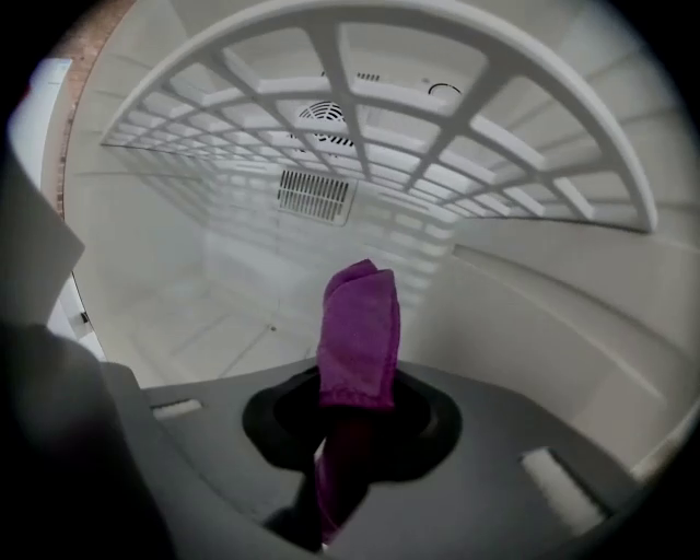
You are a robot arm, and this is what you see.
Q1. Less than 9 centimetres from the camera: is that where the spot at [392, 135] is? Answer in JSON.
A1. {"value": true}

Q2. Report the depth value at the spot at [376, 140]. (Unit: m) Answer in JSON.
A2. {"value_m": 0.061}

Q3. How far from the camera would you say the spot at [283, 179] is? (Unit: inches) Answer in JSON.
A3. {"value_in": 7.0}

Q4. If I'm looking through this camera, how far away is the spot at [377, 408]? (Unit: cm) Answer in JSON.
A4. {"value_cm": 6.7}

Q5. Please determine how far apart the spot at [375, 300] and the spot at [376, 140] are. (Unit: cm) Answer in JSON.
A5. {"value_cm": 8.2}

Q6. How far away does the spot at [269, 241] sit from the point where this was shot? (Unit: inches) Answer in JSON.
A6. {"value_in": 8.0}

